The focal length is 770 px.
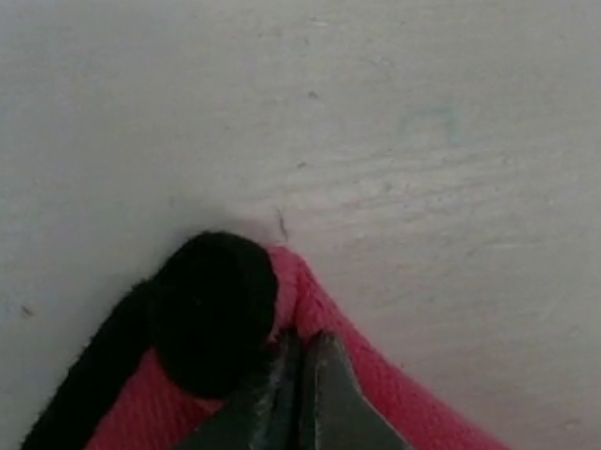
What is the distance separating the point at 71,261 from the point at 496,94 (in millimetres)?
90

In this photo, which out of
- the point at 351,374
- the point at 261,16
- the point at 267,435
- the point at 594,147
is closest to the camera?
the point at 267,435

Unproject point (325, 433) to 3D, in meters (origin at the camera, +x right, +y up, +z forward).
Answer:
(0.003, -0.026, 0.094)

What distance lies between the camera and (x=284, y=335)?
0.14m

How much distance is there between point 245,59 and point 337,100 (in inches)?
0.77

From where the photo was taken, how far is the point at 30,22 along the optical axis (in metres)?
0.13

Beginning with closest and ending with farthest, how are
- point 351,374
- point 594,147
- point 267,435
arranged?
point 267,435 → point 351,374 → point 594,147

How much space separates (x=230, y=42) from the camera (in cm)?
14.1

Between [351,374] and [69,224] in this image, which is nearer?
[351,374]

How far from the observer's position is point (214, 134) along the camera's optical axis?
0.474 feet

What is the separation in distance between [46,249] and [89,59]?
0.04 m

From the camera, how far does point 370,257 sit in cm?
15.9

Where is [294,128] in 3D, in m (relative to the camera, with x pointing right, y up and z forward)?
(-0.001, 0.019, 0.148)

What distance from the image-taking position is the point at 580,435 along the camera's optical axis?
0.18 metres

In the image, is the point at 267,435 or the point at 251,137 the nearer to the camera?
the point at 267,435

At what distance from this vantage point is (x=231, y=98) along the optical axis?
144 mm

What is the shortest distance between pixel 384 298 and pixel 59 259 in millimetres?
66

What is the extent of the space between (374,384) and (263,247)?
0.127 ft

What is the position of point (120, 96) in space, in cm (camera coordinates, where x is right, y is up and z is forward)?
(-3.2, 2.3, 13.9)

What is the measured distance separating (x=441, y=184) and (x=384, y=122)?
0.02m

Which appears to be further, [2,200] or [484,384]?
[484,384]

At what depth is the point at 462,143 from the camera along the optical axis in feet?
0.52

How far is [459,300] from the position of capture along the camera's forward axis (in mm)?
167
